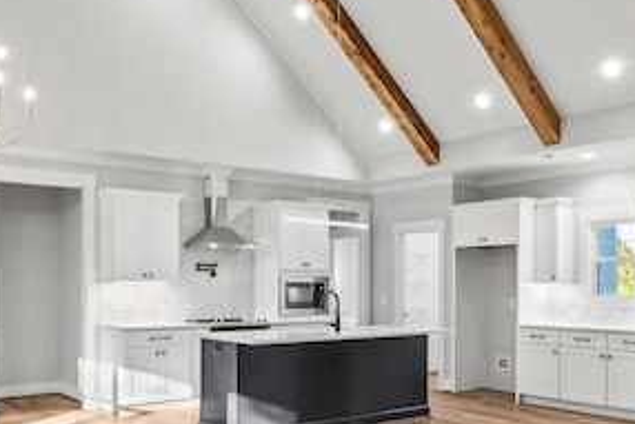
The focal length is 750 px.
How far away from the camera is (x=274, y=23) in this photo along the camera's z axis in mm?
8498

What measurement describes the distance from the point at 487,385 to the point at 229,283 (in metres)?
3.35

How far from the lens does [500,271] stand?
8986 millimetres

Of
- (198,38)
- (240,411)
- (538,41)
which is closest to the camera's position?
(240,411)

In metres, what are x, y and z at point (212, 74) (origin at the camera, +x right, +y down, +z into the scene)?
(-1.11, -1.42, 8.14)

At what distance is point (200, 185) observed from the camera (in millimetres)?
8651

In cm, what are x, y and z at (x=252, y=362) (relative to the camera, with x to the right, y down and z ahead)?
(-51, 119, 580)

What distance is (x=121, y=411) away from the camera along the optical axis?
7.18m

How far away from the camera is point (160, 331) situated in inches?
296

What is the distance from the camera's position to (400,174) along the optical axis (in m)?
9.10

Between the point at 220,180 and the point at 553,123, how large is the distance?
11.7 ft

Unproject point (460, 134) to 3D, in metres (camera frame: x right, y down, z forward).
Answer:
(1.55, -0.82, 8.36)

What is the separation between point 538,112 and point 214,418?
159 inches

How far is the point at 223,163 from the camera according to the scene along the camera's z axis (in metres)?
8.15

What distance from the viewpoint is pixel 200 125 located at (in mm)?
7987

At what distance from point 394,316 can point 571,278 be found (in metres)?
2.35

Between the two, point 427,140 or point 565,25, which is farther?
point 427,140

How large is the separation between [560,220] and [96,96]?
494cm

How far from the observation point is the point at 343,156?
366 inches

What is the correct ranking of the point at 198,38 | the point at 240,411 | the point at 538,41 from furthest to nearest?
the point at 198,38
the point at 538,41
the point at 240,411

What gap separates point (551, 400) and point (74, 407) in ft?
16.3

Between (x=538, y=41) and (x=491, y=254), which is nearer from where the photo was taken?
(x=538, y=41)

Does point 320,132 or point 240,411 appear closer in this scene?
point 240,411
